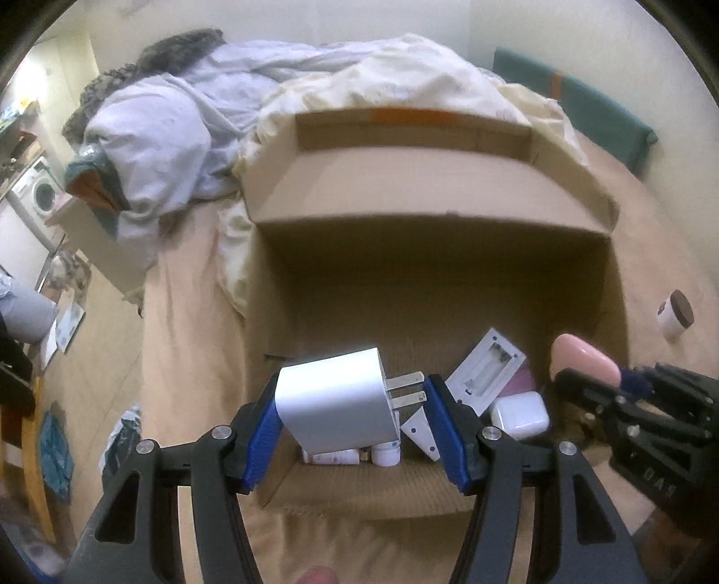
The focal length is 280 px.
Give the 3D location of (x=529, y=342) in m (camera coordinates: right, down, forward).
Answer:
(0.172, 0.036, 0.235)

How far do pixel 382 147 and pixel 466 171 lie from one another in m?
0.105

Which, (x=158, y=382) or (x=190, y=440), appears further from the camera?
(x=158, y=382)

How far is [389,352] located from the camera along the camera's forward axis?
243mm

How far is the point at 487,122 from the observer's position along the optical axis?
0.248 metres

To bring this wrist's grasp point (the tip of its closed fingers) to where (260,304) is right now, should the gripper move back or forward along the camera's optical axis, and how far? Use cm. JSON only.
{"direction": "forward", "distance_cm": 3.7}

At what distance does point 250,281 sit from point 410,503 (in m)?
0.169

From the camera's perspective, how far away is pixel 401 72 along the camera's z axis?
0.271 metres

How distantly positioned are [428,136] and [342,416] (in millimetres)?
304

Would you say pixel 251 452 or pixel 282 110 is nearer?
pixel 251 452

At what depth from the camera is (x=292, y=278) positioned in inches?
9.50

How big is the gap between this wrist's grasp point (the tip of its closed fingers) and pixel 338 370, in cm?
3.8

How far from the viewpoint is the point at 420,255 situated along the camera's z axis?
220 mm

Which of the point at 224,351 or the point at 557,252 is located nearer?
the point at 557,252

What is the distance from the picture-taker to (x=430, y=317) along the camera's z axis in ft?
0.810

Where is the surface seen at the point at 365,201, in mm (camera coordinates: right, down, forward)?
(6, -67, 169)

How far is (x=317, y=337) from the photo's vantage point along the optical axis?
0.249 metres

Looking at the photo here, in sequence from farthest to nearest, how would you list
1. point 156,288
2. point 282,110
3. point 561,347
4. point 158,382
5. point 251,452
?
point 156,288 → point 282,110 → point 158,382 → point 561,347 → point 251,452

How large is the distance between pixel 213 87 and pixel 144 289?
1.741ft

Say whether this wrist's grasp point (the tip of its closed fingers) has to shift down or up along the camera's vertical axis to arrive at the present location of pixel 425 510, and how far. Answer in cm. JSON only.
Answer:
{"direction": "down", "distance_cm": 8.8}

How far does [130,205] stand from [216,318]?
227 mm

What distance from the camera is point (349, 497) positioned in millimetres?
151

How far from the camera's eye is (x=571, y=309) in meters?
0.216

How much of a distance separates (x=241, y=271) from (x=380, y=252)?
0.159 metres

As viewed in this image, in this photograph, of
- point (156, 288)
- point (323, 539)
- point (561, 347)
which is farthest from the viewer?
point (156, 288)

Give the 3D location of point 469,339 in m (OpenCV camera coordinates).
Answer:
(0.104, 0.031, 0.240)

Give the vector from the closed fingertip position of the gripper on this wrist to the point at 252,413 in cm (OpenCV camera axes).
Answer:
(-3.5, 0.2, -4.5)
